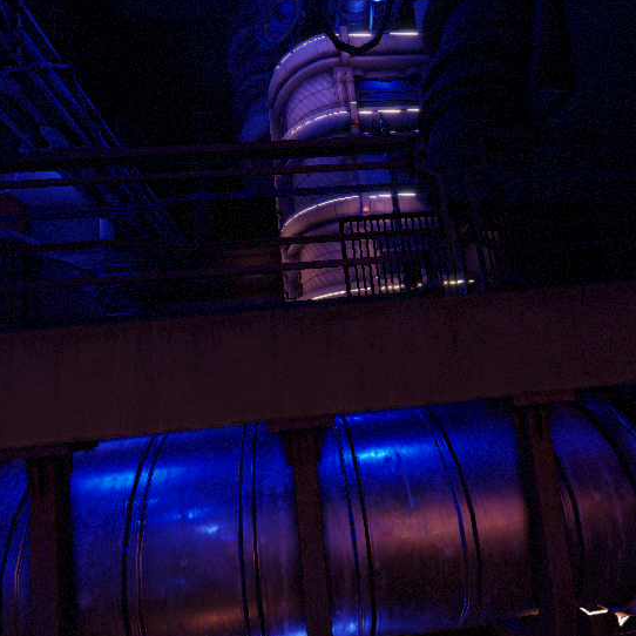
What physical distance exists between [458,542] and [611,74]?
9.63 metres

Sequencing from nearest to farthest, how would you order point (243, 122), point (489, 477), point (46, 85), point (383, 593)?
point (383, 593)
point (489, 477)
point (46, 85)
point (243, 122)

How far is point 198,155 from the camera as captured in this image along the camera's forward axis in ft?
8.78

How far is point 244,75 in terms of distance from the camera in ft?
112

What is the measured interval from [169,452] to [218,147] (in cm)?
222

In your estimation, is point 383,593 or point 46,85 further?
point 46,85

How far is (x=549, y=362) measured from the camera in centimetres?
235

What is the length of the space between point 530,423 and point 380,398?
1015 millimetres

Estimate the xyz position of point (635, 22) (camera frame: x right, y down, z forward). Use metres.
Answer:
(5.90, -5.45, 7.25)

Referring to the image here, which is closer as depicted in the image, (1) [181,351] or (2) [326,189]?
(1) [181,351]

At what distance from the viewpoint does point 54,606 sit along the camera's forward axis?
79.8 inches

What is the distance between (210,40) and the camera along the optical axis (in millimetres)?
56482

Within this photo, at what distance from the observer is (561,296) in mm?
2445

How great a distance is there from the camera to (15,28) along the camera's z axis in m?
12.1

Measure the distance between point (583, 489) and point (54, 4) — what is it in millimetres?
59915

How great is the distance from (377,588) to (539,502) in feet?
3.80

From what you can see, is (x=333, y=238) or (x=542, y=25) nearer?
(x=333, y=238)

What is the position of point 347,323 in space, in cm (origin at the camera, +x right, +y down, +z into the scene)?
(18, 4, 231)

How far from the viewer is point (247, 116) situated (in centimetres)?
3304

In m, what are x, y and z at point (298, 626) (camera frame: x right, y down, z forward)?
(-0.12, 1.97, 2.30)

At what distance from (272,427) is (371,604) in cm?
136

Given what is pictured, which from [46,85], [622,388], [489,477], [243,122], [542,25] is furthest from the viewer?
[243,122]

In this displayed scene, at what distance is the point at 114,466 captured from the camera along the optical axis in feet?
8.60
